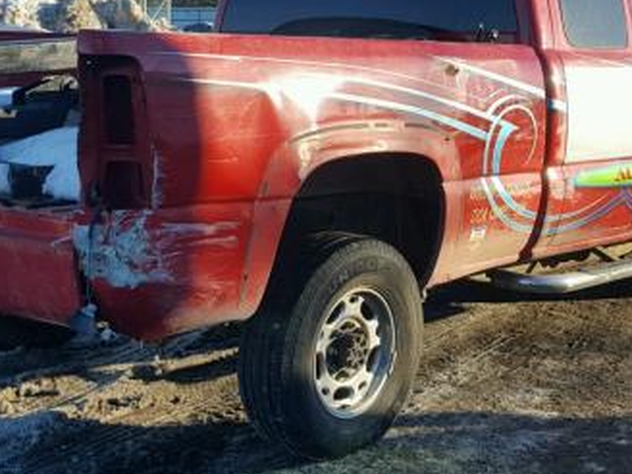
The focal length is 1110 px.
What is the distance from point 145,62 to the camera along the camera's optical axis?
10.7 feet

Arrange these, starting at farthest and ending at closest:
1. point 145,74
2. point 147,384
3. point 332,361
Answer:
point 147,384
point 332,361
point 145,74

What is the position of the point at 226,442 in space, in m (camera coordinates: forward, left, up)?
(4.31, 0.35, -0.79)

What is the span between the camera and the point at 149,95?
10.7 ft

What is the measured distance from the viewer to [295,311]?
383cm

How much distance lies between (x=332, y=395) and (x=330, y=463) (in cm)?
25

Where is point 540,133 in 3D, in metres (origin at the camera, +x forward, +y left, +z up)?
(4.71, -0.96, 0.44)

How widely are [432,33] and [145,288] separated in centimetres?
222

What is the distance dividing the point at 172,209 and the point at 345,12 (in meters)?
2.20

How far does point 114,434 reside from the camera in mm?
4344

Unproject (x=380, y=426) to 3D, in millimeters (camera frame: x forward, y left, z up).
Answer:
(4254, -245, -720)

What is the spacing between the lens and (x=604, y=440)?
439 centimetres

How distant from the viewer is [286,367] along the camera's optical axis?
382cm

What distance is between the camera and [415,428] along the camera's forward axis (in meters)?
4.48

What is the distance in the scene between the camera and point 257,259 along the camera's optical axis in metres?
3.65

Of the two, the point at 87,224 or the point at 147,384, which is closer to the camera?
the point at 87,224

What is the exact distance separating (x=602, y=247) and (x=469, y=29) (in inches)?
56.0

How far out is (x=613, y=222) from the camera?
5368 millimetres

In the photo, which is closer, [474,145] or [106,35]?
[106,35]

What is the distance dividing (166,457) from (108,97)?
1.47 meters

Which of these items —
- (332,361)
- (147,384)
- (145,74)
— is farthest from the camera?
(147,384)

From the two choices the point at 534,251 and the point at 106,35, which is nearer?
the point at 106,35

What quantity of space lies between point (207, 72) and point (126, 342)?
249cm
